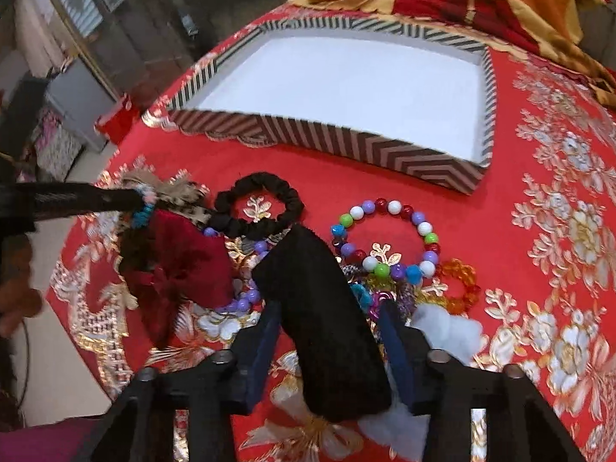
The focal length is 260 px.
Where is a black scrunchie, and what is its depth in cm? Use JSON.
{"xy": [221, 220], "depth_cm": 17.2}
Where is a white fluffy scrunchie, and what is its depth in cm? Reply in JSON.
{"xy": [394, 428], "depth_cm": 10.0}
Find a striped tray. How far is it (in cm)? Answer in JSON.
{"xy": [257, 130], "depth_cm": 21.5}
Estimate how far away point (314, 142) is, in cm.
20.1
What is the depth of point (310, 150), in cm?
21.7
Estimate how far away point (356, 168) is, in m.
0.203
